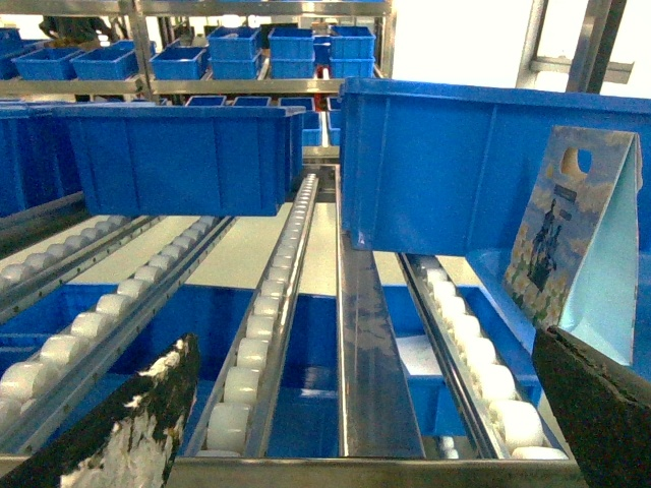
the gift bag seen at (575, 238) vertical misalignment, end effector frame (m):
down: 0.062
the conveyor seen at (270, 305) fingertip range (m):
0.293
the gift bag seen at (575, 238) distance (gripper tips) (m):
0.237
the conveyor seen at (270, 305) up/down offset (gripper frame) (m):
down: 0.167
